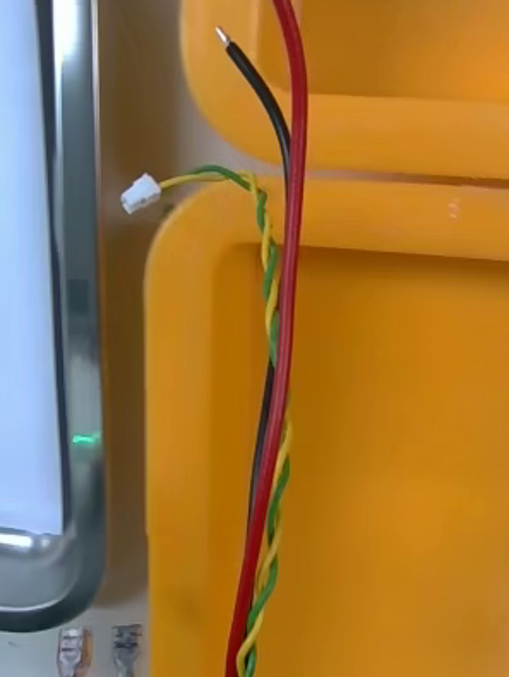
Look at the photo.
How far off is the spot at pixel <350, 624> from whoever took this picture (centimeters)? 25 cm, roughly.
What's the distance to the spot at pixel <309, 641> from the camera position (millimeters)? About 256 mm from the camera.
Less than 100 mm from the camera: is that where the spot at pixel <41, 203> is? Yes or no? No
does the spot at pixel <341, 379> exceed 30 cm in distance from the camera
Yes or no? No
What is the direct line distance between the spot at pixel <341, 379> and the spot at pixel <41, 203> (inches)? About 5 in, straight-line.
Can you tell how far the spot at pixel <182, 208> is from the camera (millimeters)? It's 154 mm away.
